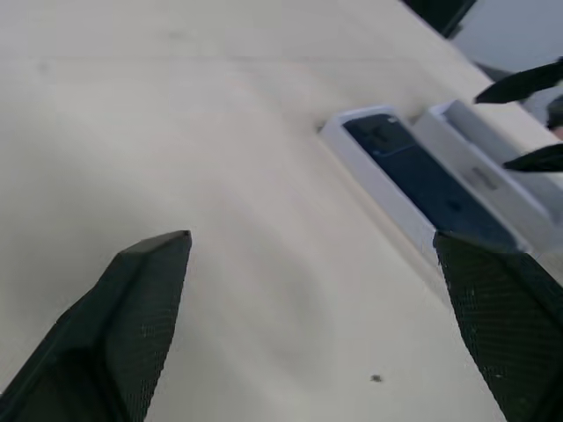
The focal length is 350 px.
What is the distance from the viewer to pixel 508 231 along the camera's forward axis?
10.85 inches

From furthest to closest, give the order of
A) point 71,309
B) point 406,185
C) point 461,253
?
point 406,185
point 461,253
point 71,309

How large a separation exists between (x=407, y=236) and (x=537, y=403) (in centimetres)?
18.9

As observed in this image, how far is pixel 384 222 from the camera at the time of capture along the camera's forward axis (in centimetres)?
24.9

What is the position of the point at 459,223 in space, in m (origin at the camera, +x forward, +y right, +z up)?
(0.249, 0.129, -0.008)

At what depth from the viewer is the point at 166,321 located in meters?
0.080

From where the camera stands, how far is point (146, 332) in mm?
68

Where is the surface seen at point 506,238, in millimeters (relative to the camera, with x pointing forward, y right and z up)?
(267, 175, -20)

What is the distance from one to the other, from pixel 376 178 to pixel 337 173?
1.15 inches

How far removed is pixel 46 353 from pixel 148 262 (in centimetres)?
2.3

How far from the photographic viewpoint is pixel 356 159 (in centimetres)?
25.7

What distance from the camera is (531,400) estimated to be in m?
0.064

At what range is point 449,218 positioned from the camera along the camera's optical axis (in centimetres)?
24.9

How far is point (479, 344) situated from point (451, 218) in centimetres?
18.9

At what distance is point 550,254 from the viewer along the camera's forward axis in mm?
311

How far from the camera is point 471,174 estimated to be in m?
0.331

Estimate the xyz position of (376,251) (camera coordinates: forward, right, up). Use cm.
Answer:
(22.9, 6.3, -2.5)

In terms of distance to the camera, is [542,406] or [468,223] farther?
[468,223]

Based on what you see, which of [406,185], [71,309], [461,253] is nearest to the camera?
[71,309]

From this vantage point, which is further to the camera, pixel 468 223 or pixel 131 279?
pixel 468 223

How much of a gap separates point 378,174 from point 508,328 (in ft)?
0.615
